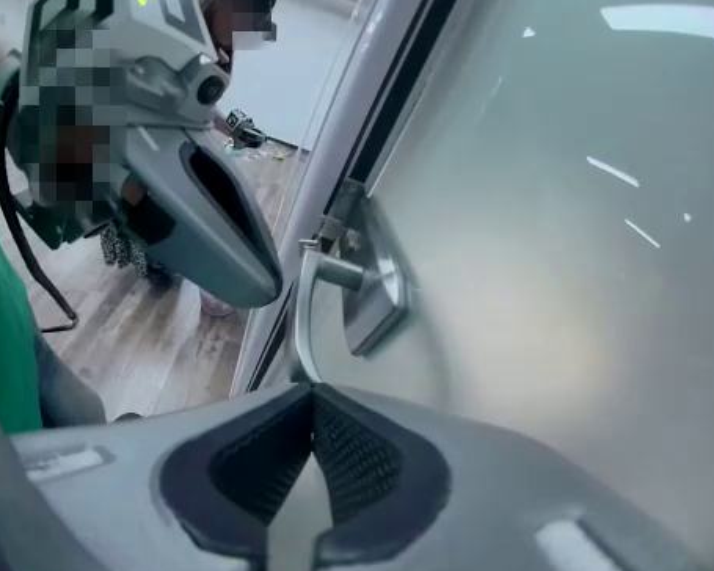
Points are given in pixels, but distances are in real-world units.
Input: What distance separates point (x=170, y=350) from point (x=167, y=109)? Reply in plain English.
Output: Close to 1217 mm.
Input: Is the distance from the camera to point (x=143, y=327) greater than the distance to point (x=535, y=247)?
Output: Yes
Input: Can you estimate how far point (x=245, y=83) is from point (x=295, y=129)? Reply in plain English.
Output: Best guess: 1081 mm.
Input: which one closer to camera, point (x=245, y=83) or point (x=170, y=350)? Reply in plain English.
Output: Closer: point (x=170, y=350)
